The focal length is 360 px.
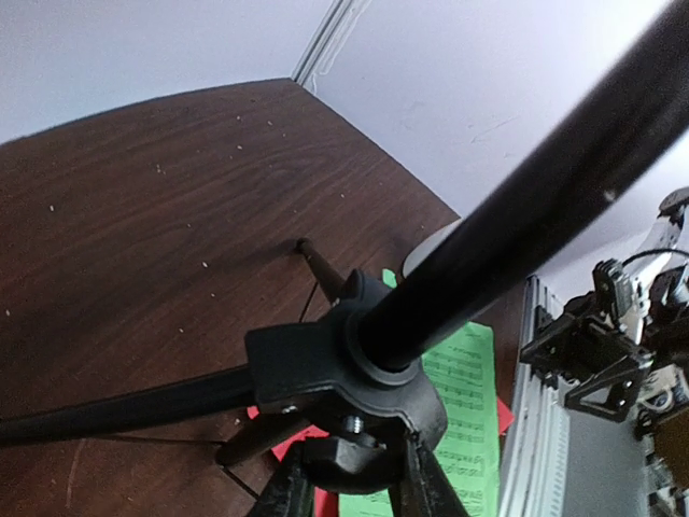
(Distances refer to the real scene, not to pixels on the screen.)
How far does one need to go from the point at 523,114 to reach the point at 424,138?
0.22 metres

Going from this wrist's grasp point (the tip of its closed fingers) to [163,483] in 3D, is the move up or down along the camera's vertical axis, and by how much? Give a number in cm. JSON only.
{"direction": "down", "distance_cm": 10.4}

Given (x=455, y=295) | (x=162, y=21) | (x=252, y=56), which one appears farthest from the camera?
(x=252, y=56)

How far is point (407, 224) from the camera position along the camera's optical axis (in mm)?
599

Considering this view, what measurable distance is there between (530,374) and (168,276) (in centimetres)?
53.9

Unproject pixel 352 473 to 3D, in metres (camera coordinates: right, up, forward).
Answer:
(-0.001, -0.050, 0.080)

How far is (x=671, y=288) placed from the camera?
1.052ft

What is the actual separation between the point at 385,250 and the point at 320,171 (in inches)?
6.51

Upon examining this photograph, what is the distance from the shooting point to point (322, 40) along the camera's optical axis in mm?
708

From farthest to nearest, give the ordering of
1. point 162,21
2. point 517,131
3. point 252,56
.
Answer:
point 517,131 > point 252,56 > point 162,21

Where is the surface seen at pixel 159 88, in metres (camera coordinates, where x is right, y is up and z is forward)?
(-0.299, 0.276, 0.454)

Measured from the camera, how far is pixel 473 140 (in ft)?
2.31

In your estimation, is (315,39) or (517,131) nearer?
(517,131)

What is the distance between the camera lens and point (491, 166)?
71.5 cm

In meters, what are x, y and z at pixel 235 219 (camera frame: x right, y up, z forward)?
(-0.139, 0.058, 0.403)

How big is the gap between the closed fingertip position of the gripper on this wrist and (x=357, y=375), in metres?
0.02

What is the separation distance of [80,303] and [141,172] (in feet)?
0.61

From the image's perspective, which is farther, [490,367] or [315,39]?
[315,39]

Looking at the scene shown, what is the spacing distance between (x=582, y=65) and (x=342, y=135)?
0.51 m

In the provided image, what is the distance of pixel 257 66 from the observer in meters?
0.62

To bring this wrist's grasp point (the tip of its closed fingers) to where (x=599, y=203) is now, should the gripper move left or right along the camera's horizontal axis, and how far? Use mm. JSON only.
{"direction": "right", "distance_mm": 47}

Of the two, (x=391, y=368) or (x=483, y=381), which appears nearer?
(x=391, y=368)

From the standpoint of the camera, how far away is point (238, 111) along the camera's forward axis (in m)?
0.55

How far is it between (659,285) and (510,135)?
1.451 feet

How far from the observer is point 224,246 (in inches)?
14.64

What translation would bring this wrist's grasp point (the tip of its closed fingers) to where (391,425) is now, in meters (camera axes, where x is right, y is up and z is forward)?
(0.010, 0.007, 0.004)

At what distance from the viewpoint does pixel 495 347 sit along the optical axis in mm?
524
